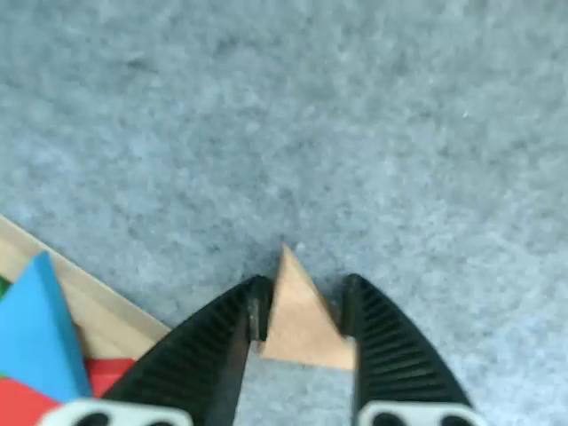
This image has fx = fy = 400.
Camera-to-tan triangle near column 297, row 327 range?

The tan triangle near column 297, row 327 sits about 111 mm away.

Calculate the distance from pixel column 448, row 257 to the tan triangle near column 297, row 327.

That's roughly 48 mm.

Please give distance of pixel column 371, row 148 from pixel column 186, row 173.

Roughly 50 mm in a straight line.

